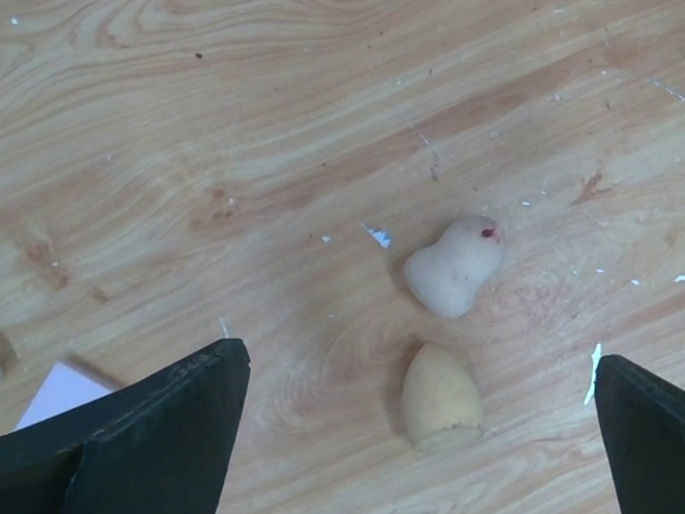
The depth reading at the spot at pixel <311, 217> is 31 cm.
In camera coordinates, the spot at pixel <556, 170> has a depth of 31 cm.
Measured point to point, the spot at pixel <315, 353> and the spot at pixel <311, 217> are 7 cm apart.
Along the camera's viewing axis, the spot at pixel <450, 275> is 28 cm out.
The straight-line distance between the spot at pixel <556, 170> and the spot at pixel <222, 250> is 18 cm.
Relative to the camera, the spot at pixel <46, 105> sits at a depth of 32 cm.
